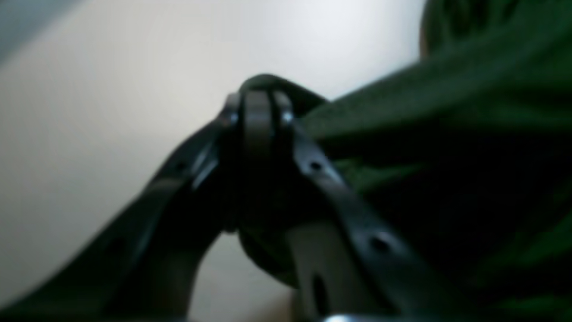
Check if point (40, 208) is closer to camera than point (551, 291).
Answer:
No
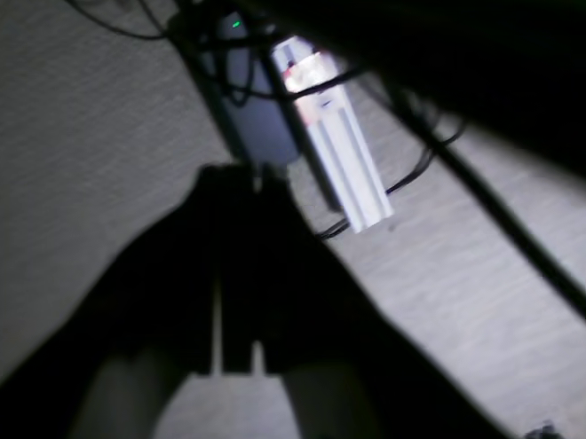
Check if point (133, 389) is closer to camera than point (452, 258).
Answer:
Yes
